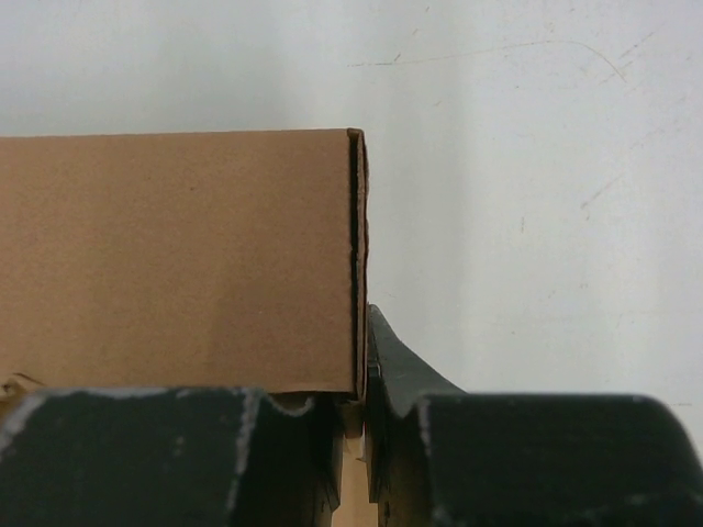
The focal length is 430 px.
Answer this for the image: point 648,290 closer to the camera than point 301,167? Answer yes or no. No.
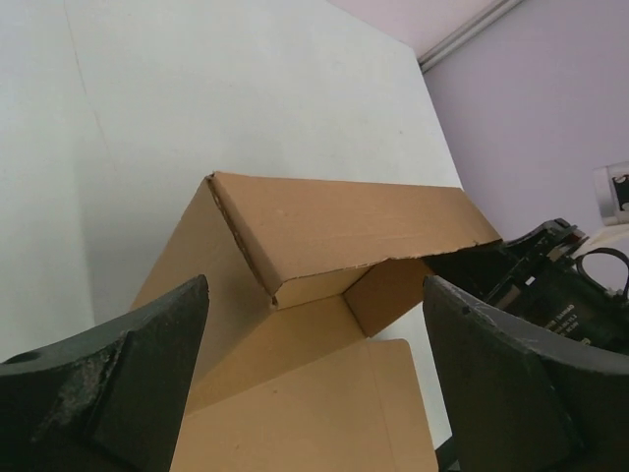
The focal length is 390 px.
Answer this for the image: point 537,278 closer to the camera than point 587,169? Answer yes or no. Yes.
